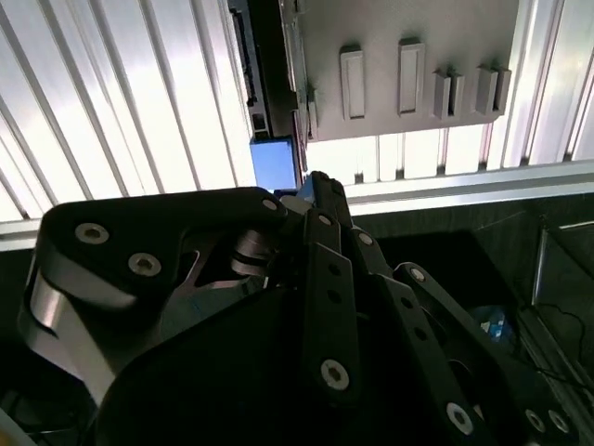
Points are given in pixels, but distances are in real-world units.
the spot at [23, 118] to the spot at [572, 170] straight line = 52.4 cm
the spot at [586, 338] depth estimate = 150.6 cm
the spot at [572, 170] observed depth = 35.4 cm
